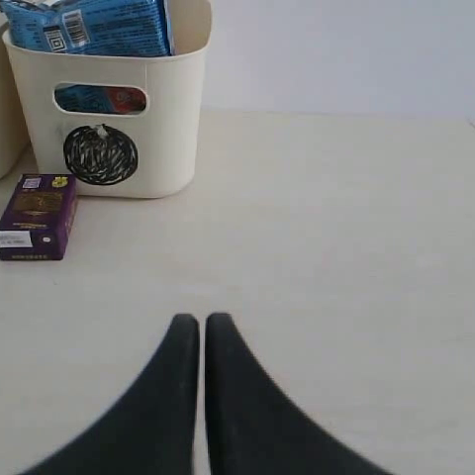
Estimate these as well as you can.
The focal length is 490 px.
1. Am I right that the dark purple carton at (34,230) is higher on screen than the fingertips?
yes
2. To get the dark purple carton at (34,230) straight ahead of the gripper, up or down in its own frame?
down
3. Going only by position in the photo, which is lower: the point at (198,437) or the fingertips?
the point at (198,437)
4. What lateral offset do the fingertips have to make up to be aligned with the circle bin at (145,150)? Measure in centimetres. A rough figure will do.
left 5
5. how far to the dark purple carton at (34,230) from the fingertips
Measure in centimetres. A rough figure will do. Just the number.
30
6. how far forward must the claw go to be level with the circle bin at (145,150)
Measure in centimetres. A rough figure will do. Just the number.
33
